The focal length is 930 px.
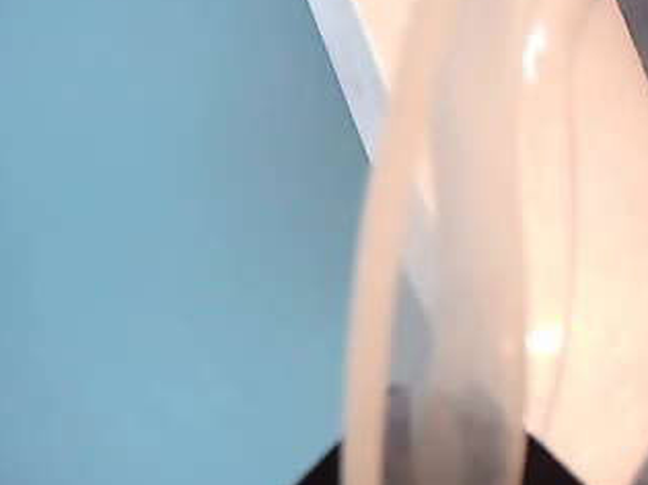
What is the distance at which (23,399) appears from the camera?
0.549 meters

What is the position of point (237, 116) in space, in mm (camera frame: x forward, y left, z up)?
(423, 39, 57)

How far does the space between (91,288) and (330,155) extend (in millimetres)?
173

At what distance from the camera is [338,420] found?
42.6 cm

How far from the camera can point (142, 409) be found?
1.641 feet

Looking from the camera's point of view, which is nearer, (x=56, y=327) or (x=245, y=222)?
(x=245, y=222)

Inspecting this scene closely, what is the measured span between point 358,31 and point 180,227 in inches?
5.56

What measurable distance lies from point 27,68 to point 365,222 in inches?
8.29

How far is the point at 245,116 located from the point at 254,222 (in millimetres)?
49

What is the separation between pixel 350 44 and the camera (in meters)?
0.377

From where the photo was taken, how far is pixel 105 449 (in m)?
0.521

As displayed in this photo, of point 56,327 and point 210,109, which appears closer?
point 210,109

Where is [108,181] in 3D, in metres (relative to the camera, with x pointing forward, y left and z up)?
(0.478, 0.107, 0.031)

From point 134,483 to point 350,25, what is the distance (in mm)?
280

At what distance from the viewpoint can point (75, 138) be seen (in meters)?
0.484

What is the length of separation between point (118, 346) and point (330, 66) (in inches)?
7.97

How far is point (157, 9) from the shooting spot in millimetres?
437

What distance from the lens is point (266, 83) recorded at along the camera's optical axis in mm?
410

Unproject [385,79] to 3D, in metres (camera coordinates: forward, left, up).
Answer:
(0.376, -0.025, 0.067)

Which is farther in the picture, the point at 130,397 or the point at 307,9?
the point at 130,397

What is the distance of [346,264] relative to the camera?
0.404 m
